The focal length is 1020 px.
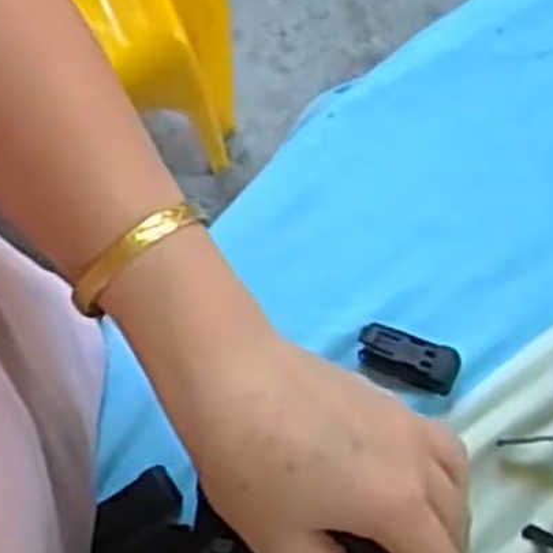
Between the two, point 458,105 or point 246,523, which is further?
point 458,105

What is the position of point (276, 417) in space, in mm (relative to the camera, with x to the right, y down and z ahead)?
(0, 45, 333)

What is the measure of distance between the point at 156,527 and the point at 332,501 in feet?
0.52

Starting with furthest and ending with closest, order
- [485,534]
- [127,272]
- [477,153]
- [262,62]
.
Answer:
[262,62] → [477,153] → [485,534] → [127,272]

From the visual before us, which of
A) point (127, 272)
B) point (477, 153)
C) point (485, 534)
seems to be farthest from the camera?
point (477, 153)

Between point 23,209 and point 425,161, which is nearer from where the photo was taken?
point 23,209

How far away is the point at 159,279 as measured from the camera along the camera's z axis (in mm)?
340

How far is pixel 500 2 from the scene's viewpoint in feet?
1.76

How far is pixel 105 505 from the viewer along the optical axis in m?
0.47

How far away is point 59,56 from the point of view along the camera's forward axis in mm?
351

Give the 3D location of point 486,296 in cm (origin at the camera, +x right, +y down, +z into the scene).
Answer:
(10.3, 1.0, 49.7)

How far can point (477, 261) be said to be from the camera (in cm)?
50.3

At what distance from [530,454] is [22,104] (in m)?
0.28

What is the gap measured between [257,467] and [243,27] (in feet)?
3.99

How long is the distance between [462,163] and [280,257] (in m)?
0.11

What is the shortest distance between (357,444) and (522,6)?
0.30 m

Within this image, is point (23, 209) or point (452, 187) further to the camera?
point (452, 187)

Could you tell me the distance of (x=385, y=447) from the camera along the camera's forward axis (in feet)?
1.13

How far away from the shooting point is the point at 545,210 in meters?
0.51

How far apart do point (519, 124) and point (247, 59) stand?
98.7cm

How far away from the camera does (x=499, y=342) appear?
19.34 inches

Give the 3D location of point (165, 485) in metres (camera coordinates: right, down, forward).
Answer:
(-0.050, 0.094, 0.476)

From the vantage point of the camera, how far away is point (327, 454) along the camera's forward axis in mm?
335
